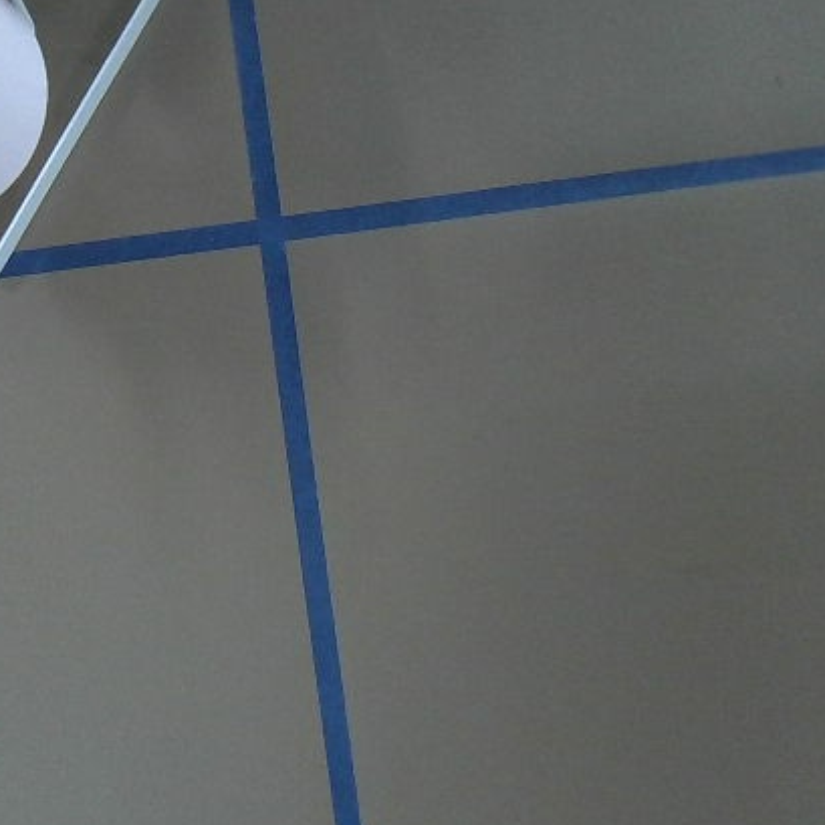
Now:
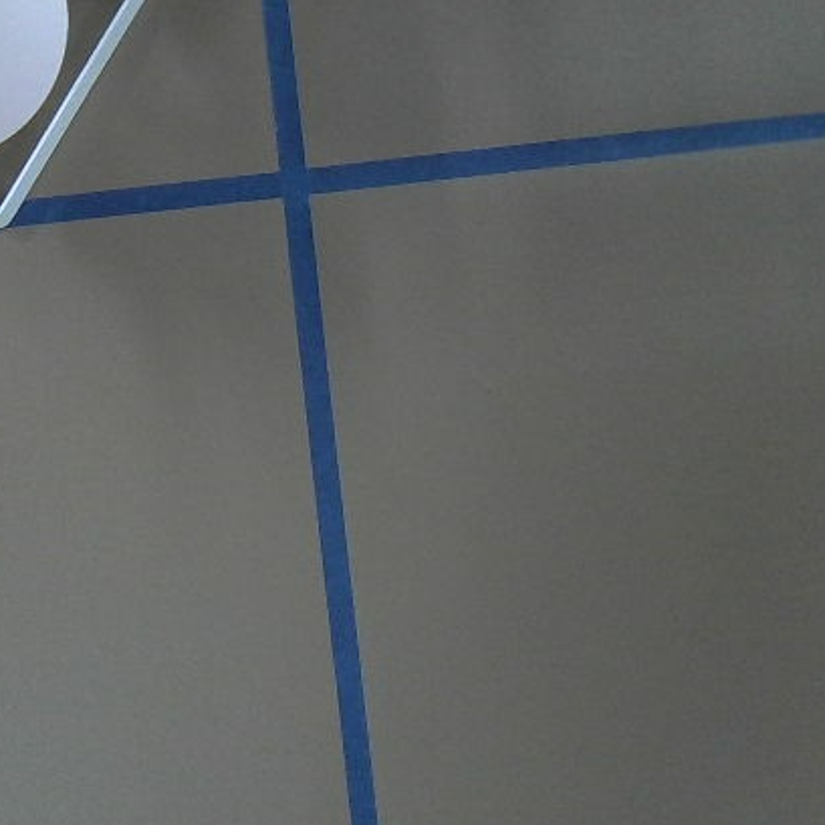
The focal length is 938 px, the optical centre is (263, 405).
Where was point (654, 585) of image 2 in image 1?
[627, 610]
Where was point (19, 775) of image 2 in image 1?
[15, 808]
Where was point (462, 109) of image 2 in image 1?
[429, 157]
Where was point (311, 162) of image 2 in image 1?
[286, 210]
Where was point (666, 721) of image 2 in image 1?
[643, 742]
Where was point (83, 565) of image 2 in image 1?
[74, 602]
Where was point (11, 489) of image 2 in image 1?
[3, 529]
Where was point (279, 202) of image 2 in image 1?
[256, 249]
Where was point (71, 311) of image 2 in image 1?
[59, 357]
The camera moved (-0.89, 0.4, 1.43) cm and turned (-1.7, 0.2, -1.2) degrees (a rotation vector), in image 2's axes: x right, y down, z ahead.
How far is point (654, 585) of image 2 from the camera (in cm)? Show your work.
Match in image 1: (627, 610)
Lens distortion: small
With the camera's turn undone = (627, 610) rotated by (1.7, -0.2, 1.2) degrees = (617, 588)
Disparity in x = 617 - 654 = -37 px
Pixels from centre = 617 - 263 = 354 px
Depth = (focal length * move right - pixels from centre * move ahead) / disparity = (938 * (-0.89) - 354 * 1.43) / (-37) = (-834.82 - 506.22) / (-37) = -1341.04 / (-37) = 36.2 cm
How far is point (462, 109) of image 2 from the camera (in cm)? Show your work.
Match in image 1: (429, 157)
Lens distortion: small
With the camera's turn undone = (429, 157) rotated by (1.7, -0.2, 1.2) degrees = (432, 131)
Disparity in x = 432 - 462 = -30 px
Pixels from centre = 432 - 263 = 169 px
Depth = (focal length * move right - pixels from centre * move ahead) / disparity = (938 * (-0.89) - 169 * 1.43) / (-30) = (-834.82 - 241.67) / (-30) = -1076.49 / (-30) = 35.9 cm
